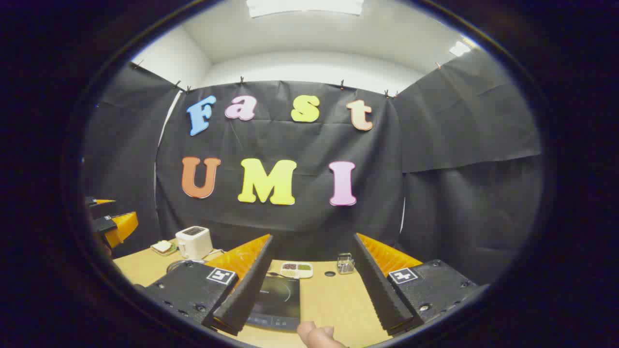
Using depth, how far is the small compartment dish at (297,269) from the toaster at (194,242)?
55.0 cm
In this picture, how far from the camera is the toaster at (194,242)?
54.7 cm
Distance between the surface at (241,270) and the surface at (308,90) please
132.9 cm
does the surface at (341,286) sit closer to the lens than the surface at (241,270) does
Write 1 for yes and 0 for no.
0
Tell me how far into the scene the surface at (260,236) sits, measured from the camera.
89.0 cm
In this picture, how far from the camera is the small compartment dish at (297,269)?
65.8 cm
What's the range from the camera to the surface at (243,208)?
91.1 cm
